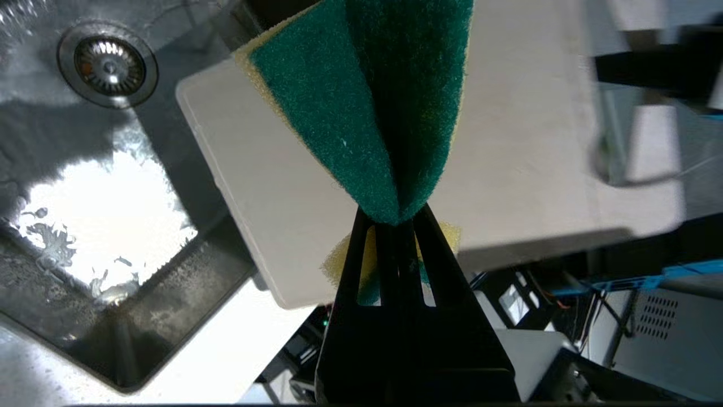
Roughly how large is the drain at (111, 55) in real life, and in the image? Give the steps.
True size ≈ 11.5 cm
Edges: (91, 101), (124, 28)
Size in pixels = √((124 - 91)² + (101 - 28)²) = 80 px
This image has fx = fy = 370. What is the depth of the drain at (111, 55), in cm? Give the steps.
Distance from the camera = focal length · true size / size in pixels = 370 · 11.5 / 80 = 53.2 cm
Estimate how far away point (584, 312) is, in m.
0.983
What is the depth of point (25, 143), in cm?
46.7
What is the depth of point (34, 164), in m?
0.473
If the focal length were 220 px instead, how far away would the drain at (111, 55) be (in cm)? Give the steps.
Distance from the camera = focal length · true size / size in pixels = 220 · 11.5 / 80 = 31.6 cm
